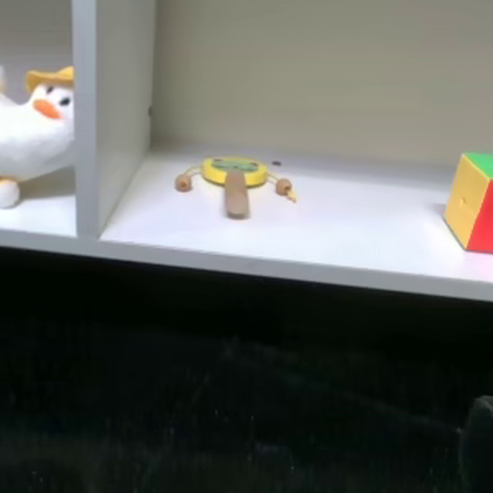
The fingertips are 3 inches off the shelf.
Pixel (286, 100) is 2 inches above the shelf.
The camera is 6 inches above the shelf.
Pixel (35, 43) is 3 inches above the shelf.
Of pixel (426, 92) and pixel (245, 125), pixel (426, 92) is higher.
